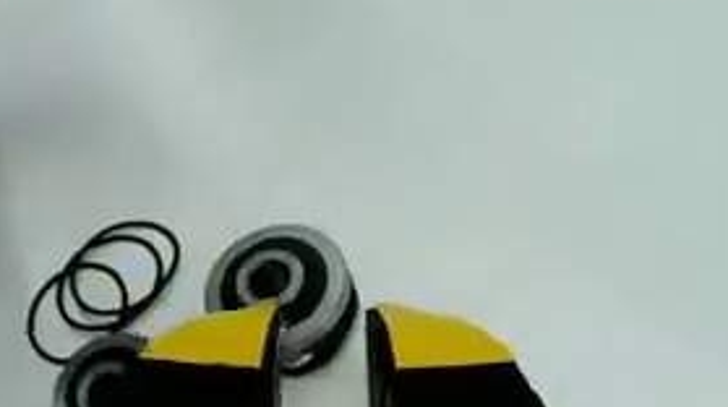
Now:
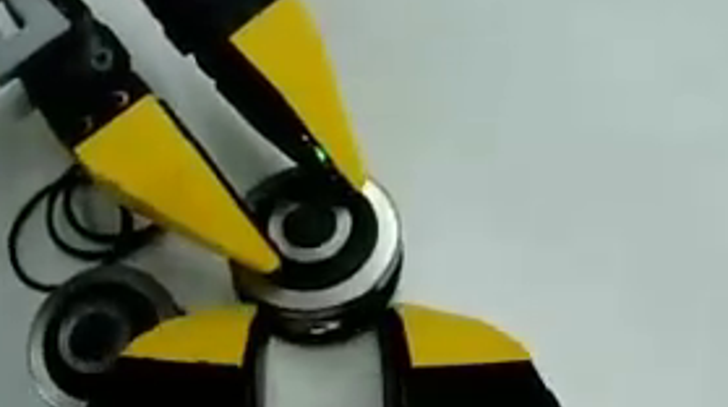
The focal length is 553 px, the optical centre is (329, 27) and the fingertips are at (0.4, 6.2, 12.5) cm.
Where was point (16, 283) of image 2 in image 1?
[37, 357]
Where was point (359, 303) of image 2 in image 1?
[324, 339]
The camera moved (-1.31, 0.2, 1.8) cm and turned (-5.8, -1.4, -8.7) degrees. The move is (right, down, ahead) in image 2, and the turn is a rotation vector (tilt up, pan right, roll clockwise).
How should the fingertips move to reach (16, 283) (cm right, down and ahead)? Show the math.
In image 1: (37, 357)
Lens distortion: too large to triangulate
Depth by eye ~ 13.5 cm
Right of the camera ~ -9.5 cm
Down from the camera ~ 7.7 cm
Offset = (right, down, depth) - fingertips = (-9.5, 7.7, 13.5) - (0.4, 6.2, 12.5) = (-9.9, 1.5, 1.0) cm
Would closing now pinch that exact spot? no
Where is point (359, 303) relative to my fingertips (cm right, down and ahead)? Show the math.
In image 1: (324, 339)
Lens distortion: too large to triangulate
Depth by eye ~ 10.9 cm
Right of the camera ~ 0.6 cm
Down from the camera ~ 6.0 cm
Offset = (right, down, depth) - fingertips = (0.6, 6.0, 10.9) - (0.4, 6.2, 12.5) = (0.2, -0.2, -1.6) cm
Would closing now pinch that exact spot? yes
